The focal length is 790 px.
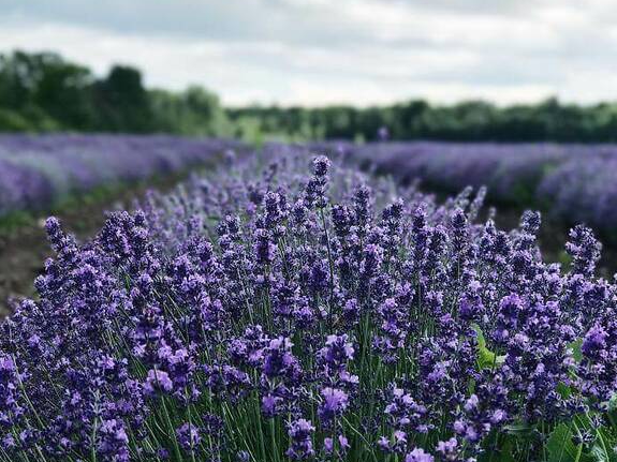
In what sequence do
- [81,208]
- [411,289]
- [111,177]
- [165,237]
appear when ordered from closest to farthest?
[411,289] → [165,237] → [81,208] → [111,177]

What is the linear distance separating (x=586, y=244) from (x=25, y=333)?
5.56 feet

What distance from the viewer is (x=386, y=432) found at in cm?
204

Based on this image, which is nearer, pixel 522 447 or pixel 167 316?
pixel 522 447

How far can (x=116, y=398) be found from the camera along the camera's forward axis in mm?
1949

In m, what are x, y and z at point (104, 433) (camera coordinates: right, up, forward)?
(-0.43, -0.43, 1.69)

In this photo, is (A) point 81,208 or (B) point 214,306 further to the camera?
(A) point 81,208

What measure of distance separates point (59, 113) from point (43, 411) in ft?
177

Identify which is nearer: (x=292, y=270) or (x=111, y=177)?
(x=292, y=270)

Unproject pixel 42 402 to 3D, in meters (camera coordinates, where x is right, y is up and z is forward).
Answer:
(-0.77, -0.50, 2.31)

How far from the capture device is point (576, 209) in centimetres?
1033

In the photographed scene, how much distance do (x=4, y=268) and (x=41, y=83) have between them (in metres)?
51.9

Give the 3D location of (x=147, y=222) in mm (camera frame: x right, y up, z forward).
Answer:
(-646, 35, 3185)

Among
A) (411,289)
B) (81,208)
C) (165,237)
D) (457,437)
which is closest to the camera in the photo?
(457,437)

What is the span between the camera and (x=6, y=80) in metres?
53.9

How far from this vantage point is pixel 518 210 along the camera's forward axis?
1340 cm

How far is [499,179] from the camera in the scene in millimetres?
13967

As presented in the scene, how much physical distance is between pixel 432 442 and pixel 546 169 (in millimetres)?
11777

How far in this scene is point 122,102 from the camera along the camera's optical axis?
2527 inches

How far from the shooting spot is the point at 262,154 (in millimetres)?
10360

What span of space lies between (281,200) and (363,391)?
0.66 meters

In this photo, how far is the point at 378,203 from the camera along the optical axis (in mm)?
5107

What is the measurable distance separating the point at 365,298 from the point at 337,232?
0.67 ft
